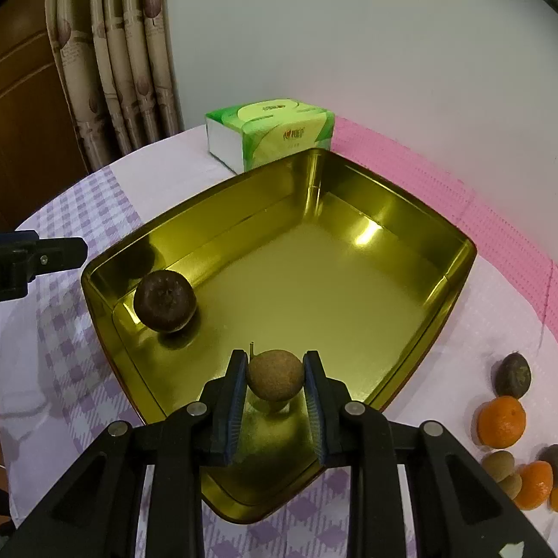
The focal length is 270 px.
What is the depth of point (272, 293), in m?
0.189
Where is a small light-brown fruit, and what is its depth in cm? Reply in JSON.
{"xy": [275, 377], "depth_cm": 10.5}
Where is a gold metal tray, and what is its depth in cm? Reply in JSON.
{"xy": [340, 274], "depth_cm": 19.8}
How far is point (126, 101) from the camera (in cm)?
68.8
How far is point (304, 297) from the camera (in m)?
0.187
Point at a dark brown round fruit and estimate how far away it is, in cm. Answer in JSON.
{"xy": [164, 301], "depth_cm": 15.4}
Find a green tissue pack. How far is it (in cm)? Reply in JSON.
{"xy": [271, 133], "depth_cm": 24.4}
